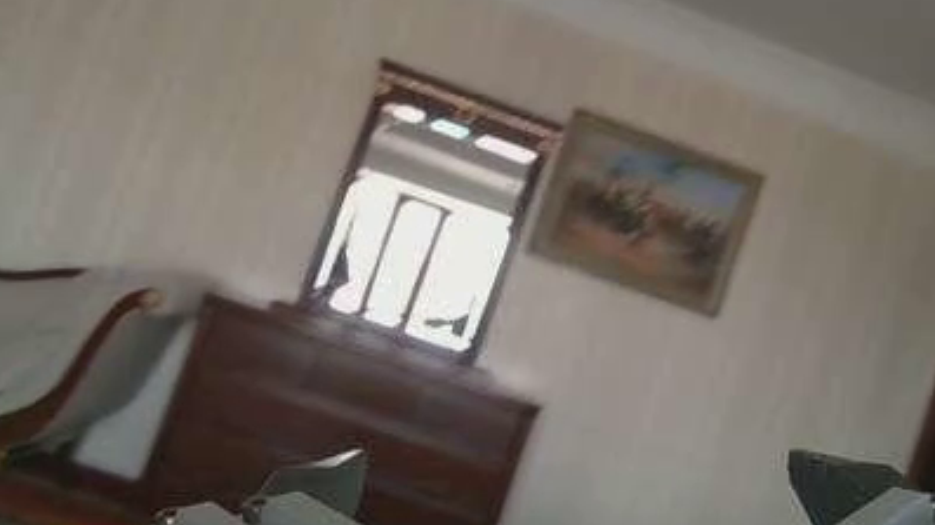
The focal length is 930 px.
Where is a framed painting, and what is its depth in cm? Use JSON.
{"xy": [646, 210], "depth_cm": 353.0}
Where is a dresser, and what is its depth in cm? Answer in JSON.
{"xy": [349, 413], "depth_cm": 294.6}
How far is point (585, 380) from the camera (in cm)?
348.6
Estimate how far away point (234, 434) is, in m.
2.905
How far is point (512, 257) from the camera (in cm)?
346.7
